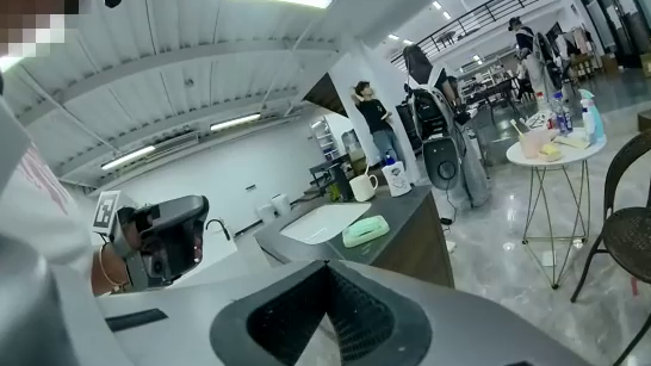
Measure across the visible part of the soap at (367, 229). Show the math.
Real span ~ 12.5 cm
Edges: (343, 239), (386, 222)
Span in pixels = sqrt((386 - 343)**2 + (239 - 222)**2) = 46 px
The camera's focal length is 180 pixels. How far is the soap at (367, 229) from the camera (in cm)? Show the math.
Depth = focal length * real span / span in pixels = 180 * 12.5 / 46 = 48.9 cm
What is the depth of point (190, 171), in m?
3.902
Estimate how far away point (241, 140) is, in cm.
465.2
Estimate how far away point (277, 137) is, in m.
5.181
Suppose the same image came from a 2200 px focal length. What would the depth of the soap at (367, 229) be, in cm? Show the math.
Depth = focal length * real span / span in pixels = 2200 * 12.5 / 46 = 597.8 cm
